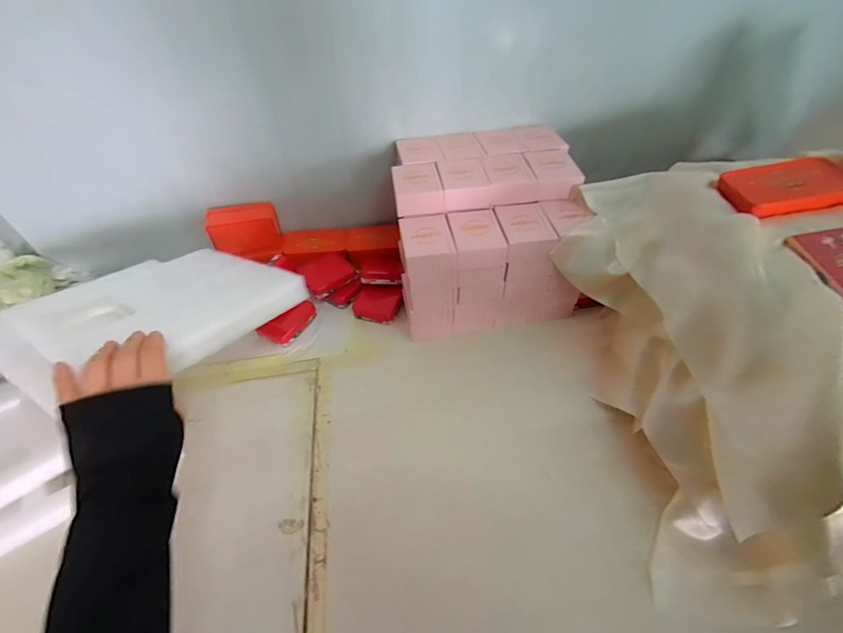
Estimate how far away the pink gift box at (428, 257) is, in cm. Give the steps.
Opposite edges: (423, 216), (434, 309)
Real size ≈ 13.3 cm
Size in the image = sqrt((434 - 423)^2 + (309 - 216)^2) = 94 px
Focal length ≈ 370 px
Depth = focal length * real size / size in the image = 370 * 13.3 / 94 = 52.4 cm
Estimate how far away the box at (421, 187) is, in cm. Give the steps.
Opposite edges: (416, 164), (421, 215)
Real size ≈ 7.6 cm
Size in the image = sqrt((421 - 416)^2 + (215 - 164)^2) = 51 px
Depth = focal length * real size / size in the image = 370 * 7.6 / 51 = 55.1 cm
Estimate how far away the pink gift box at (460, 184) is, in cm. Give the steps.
Opposite edges: (442, 184), (490, 184)
Real size ≈ 7.1 cm
Size in the image = 490 - 442 = 48 px
Depth = focal length * real size / size in the image = 370 * 7.1 / 48 = 54.7 cm
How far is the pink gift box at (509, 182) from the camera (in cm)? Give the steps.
Opposite edges: (488, 179), (535, 179)
Real size ≈ 7.0 cm
Size in the image = 535 - 488 = 47 px
Depth = focal length * real size / size in the image = 370 * 7.0 / 47 = 55.1 cm
